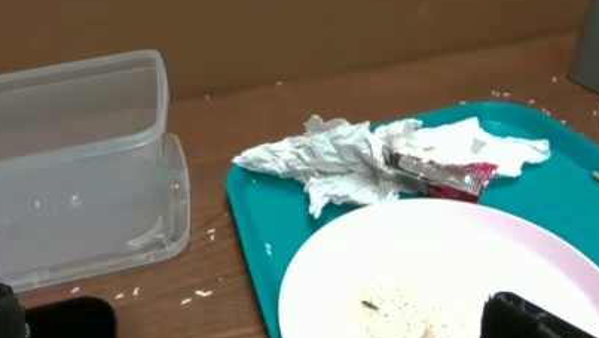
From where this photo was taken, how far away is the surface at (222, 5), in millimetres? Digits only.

551

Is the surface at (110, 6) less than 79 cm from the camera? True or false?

True

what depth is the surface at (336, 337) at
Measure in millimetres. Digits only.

281

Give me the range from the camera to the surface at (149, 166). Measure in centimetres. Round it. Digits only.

31

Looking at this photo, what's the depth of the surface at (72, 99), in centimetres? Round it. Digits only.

43

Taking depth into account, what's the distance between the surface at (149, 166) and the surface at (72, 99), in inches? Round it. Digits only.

7

